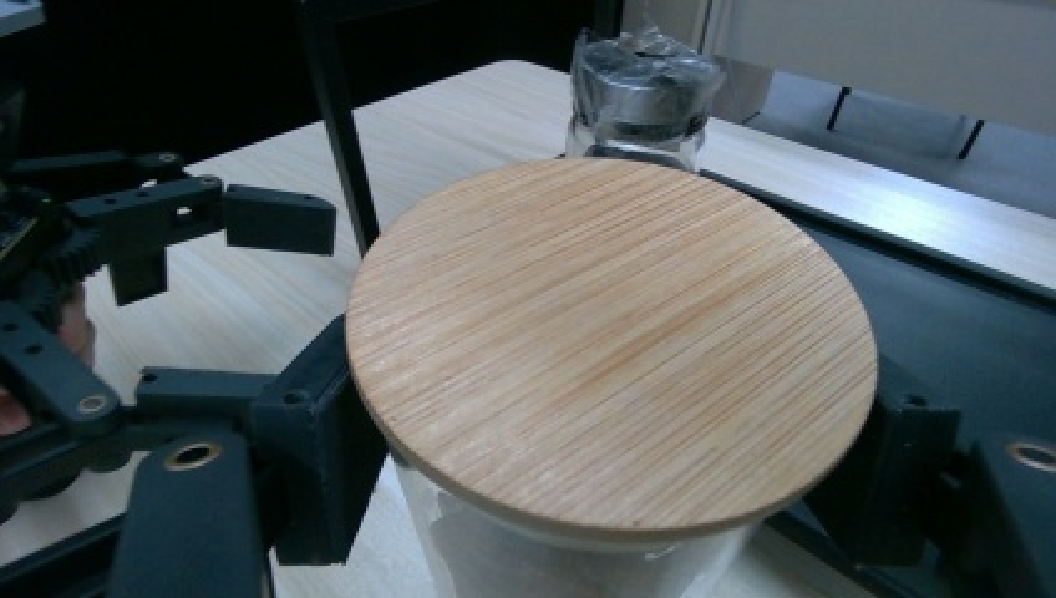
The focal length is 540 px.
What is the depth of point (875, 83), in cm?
137.1
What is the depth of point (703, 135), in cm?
21.9
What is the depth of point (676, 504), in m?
0.046
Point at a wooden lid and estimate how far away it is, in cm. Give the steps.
Location: (613, 350)
Endpoints: (349, 351), (872, 351)
Apparent size = 872 - 349 = 523 px
Real size: about 5.6 cm
Distance = focal length * real size / apparent size = 540 * 5.6 / 523 = 5.8 cm
